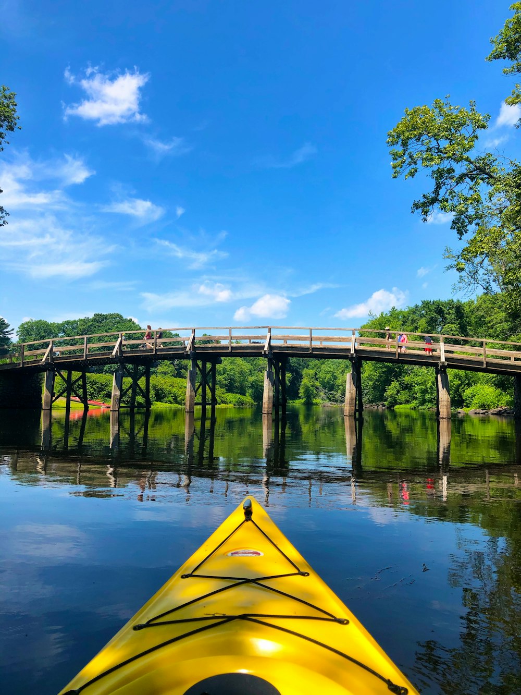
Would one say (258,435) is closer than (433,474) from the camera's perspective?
No

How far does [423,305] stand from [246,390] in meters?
33.6

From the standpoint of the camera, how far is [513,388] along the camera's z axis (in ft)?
114

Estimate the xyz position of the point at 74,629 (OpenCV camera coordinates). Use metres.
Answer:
(-1.42, 2.15, 3.35)

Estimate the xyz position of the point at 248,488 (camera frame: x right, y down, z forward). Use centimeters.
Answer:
(-22, 263, 816)

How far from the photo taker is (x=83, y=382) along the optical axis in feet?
98.9

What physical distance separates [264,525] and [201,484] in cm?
455

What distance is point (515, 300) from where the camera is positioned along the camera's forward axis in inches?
666

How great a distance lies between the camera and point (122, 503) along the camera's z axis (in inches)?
276

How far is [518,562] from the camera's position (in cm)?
459

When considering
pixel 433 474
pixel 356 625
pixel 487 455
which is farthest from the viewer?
pixel 487 455

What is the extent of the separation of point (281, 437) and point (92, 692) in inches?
612

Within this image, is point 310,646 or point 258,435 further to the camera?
point 258,435

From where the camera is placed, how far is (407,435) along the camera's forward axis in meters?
19.5

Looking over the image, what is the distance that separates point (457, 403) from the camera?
48.1m

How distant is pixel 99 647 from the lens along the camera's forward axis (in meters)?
3.10

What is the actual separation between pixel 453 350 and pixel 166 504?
61.2 ft

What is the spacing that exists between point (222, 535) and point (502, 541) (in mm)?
3527

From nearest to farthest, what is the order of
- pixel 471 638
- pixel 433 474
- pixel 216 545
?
pixel 471 638 → pixel 216 545 → pixel 433 474

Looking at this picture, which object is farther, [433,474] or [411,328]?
[411,328]

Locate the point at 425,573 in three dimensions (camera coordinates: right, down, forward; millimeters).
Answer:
(1652, 2253, 4379)

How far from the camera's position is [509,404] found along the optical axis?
37969mm

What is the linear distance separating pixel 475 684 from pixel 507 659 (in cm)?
41
